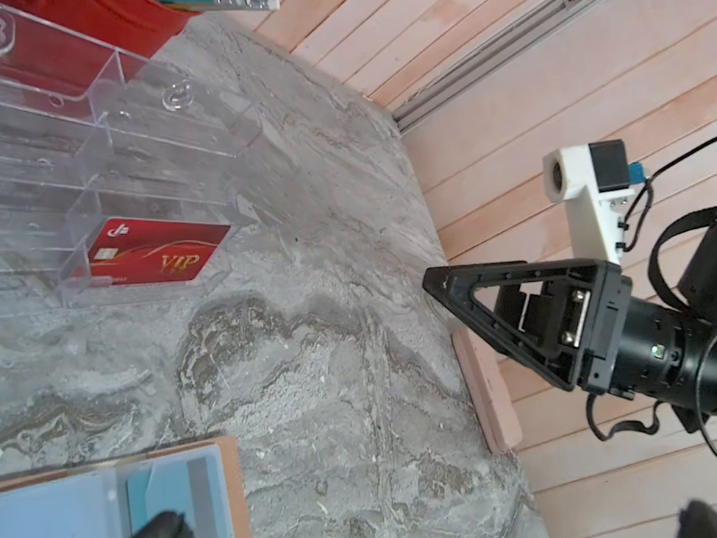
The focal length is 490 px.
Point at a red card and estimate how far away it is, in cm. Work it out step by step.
Location: (143, 251)
Endpoints: (90, 249), (210, 257)
Size in the image = sqrt((210 - 90)^2 + (257 - 249)^2) = 120 px
True size ≈ 7.8 cm
Depth = focal length * true size / size in the image = 490 * 7.8 / 120 = 31.9 cm
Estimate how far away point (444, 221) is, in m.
0.893
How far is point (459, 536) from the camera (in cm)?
52.5
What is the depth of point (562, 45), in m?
0.818
